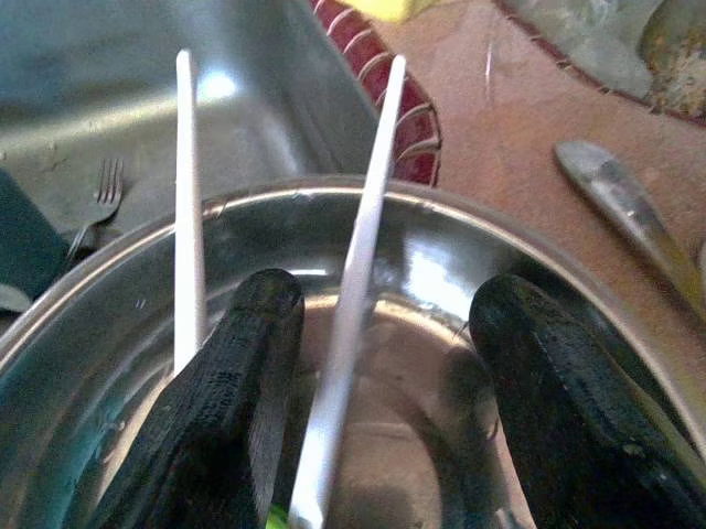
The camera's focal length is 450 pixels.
**Question:** Let me know the depth of pixel (x=30, y=119). [millimetres] Tell me briefly.
**Answer:** The distance between the lens and pixel (x=30, y=119) is 356 mm.

**Question:** Can you tell how far pixel (x=639, y=151) is from the camera in millimetres? Tell me briefly.
**Answer:** In camera coordinates, pixel (x=639, y=151) has a depth of 164 mm.

**Question:** How much extra distance from the camera does pixel (x=651, y=161) have compared with pixel (x=290, y=223) in millimetres? Tell me briefly.
**Answer:** Along the optical axis, pixel (x=651, y=161) is offset behind pixel (x=290, y=223) by 29 mm.

**Question:** Distance of pixel (x=543, y=247) from camera < 40 mm? Reply YES or NO.
**Answer:** NO

**Question:** What's the straight distance from pixel (x=290, y=223) over to pixel (x=543, y=247) in millimetres? Tell me briefly.
**Answer:** Going straight from pixel (x=290, y=223) to pixel (x=543, y=247) covers 70 mm.

**Question:** How far back from the lens is pixel (x=415, y=127) in millimetres? Tell me briefly.
**Answer:** Along the camera's viewing axis, pixel (x=415, y=127) is 173 mm out.

**Question:** Under 80 mm from the camera, pixel (x=542, y=100)? Reply YES or NO.
**Answer:** NO

